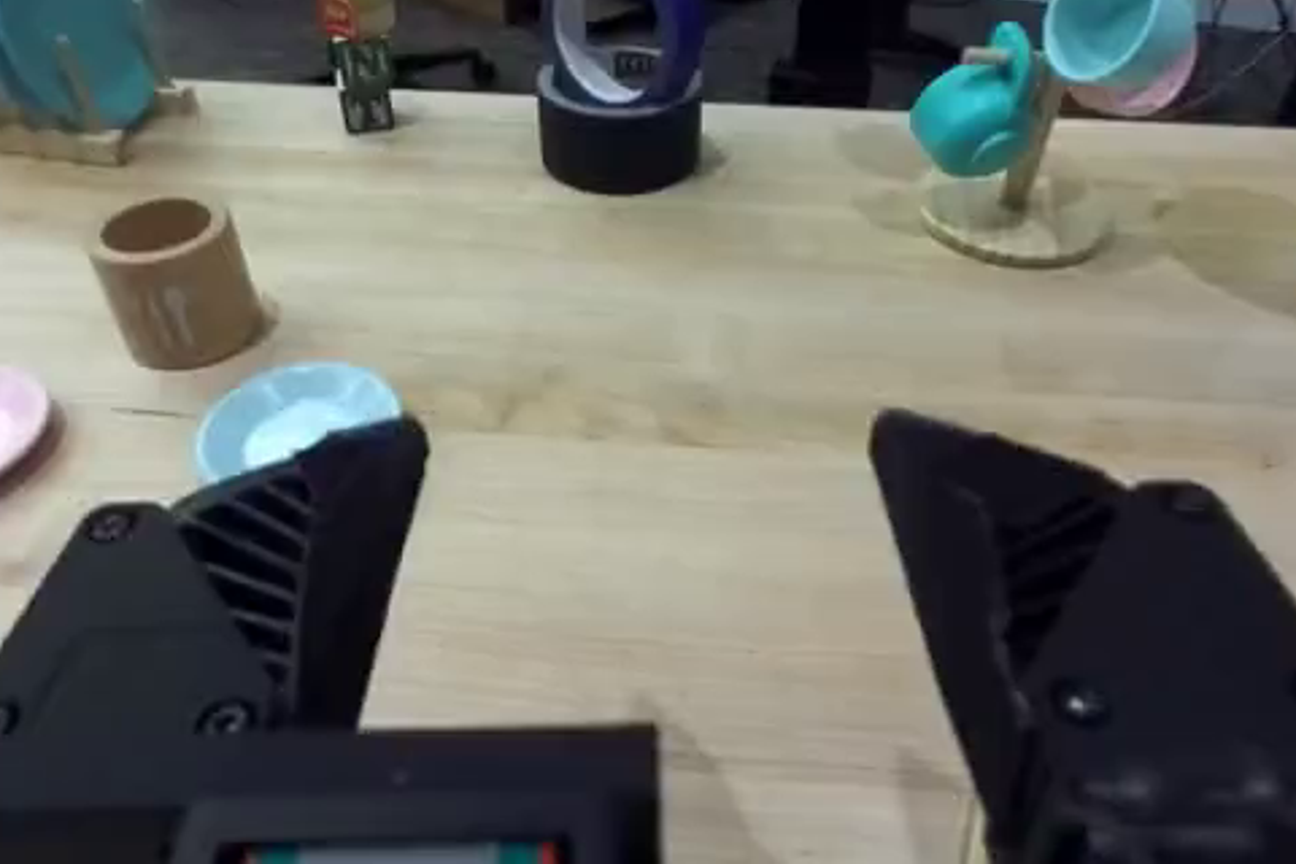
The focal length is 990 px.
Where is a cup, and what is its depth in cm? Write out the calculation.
Pixel: (176, 279)
Edge pixels: (148, 202), (206, 365)
Size in pixels = sqrt((206 - 148)**2 + (365 - 202)**2) = 173 px
Real size ~ 7.7 cm
Distance from the camera = focal length * real size / size in pixels = 990 * 7.7 / 173 = 44.1 cm
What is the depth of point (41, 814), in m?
0.099
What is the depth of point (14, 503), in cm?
37.8
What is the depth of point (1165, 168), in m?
0.579
